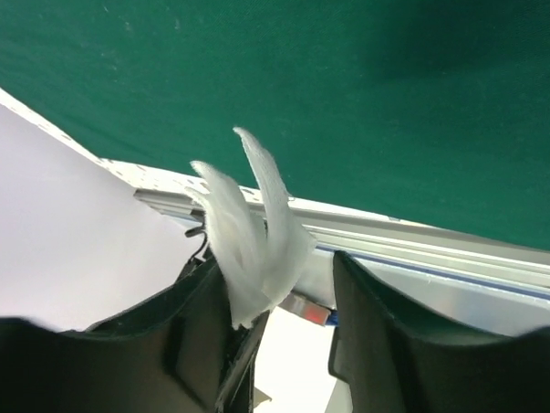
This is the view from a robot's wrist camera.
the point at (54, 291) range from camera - 64.8 cm
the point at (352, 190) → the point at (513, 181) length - 11.1 cm
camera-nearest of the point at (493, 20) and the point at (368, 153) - the point at (493, 20)
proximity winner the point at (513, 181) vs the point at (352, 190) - the point at (513, 181)
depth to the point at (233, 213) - 12.6 cm
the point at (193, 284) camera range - 10.3 cm
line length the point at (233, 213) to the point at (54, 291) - 66.4 cm
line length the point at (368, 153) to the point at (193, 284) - 14.4 cm
